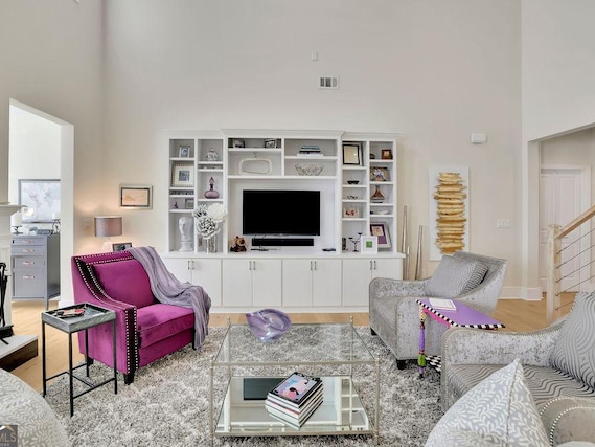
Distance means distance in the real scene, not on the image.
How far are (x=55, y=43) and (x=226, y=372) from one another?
13.2 feet

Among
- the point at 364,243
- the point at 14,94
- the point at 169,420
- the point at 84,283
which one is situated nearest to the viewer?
the point at 169,420

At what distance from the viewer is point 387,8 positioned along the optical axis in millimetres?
4578

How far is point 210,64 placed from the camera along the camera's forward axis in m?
4.44

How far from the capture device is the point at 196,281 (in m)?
3.91

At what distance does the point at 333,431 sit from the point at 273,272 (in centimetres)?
239

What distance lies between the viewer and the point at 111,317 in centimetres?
209

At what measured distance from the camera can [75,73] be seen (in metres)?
3.83

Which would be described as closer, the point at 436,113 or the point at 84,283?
the point at 84,283

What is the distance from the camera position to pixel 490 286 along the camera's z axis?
2532 millimetres

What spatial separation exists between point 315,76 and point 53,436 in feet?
15.2

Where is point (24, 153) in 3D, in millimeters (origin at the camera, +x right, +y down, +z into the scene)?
(-4037, -1035, 4520)

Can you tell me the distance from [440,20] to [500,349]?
4744mm

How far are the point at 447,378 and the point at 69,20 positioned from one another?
5.27 metres

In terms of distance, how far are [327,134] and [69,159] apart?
3.27 meters

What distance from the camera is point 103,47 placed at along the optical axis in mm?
4360

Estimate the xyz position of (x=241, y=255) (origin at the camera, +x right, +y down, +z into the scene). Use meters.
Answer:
(-0.71, 0.41, 3.95)

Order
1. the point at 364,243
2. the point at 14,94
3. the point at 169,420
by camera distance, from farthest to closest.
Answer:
the point at 364,243 → the point at 14,94 → the point at 169,420

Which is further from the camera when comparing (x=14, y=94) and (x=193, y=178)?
(x=193, y=178)

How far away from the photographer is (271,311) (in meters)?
2.41

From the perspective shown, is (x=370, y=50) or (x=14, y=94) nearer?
(x=14, y=94)

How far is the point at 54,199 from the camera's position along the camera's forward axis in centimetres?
455

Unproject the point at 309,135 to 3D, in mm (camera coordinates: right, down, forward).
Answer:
(145, -1155, 4169)
